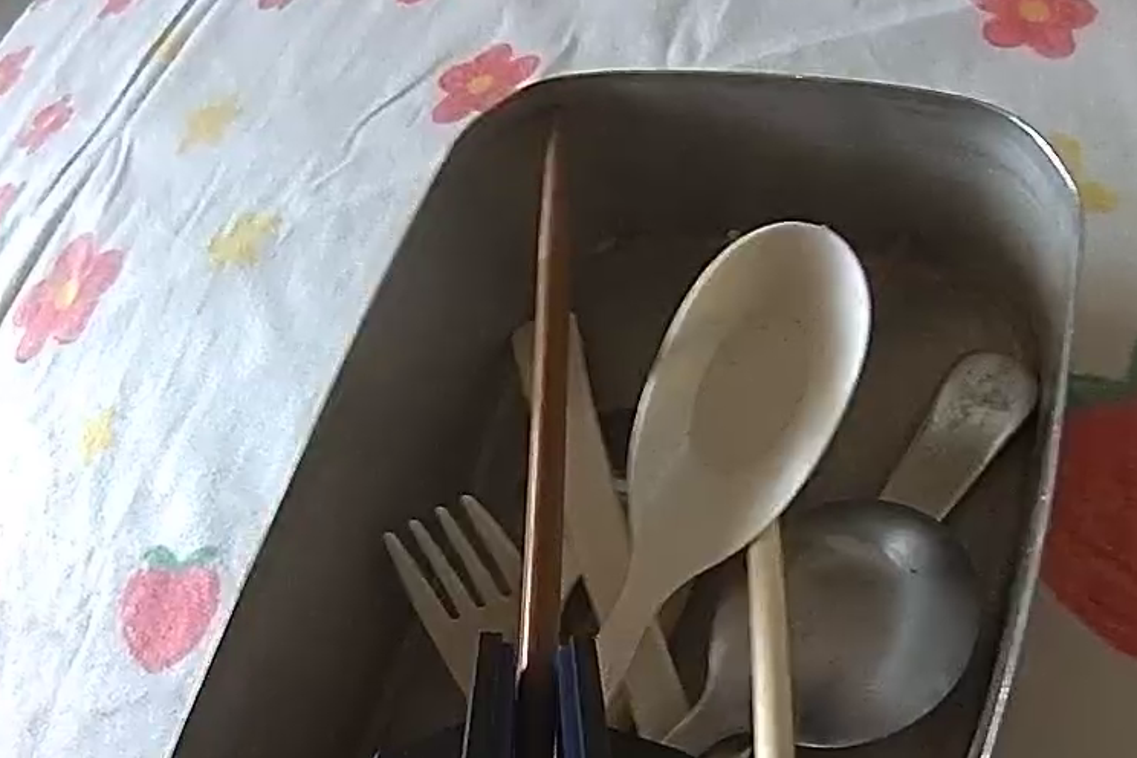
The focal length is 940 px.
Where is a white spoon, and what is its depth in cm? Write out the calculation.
Pixel: (764, 346)
Edges: (653, 616), (816, 226)
Apparent span = √((816 - 653)² + (616 - 226)²) = 423 px
Actual span ≈ 7.1 cm
Distance = focal length · actual span / apparent span = 940 · 7.1 / 423 = 15.8 cm
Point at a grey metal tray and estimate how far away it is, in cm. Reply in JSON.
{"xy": [960, 214], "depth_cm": 16.7}
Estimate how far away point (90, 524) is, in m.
0.253
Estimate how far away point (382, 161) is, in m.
0.275
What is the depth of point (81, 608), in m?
0.240
